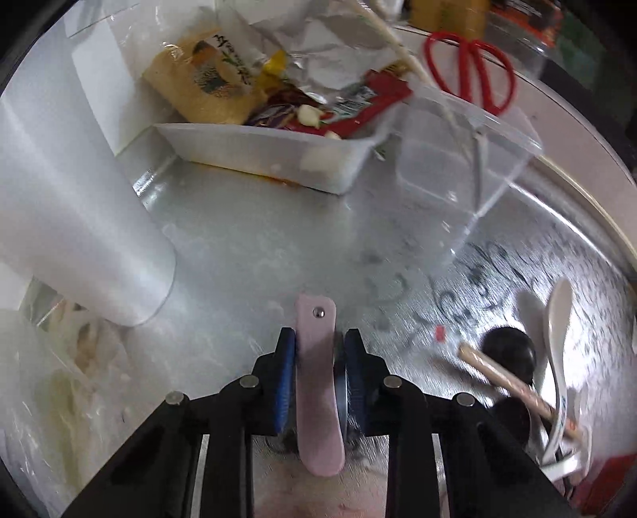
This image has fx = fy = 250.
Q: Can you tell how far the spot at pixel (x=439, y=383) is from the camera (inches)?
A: ~4.6 inches.
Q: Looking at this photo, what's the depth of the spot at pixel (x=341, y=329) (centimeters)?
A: ~13.3 centimeters.
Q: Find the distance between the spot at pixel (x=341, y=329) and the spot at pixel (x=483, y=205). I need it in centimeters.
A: ~15.1 centimeters.
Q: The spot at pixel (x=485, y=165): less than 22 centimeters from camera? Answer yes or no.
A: Yes.
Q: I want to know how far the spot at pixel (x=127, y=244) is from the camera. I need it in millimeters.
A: ~96 millimeters.
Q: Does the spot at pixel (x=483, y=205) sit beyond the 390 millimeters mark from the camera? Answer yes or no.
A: No.
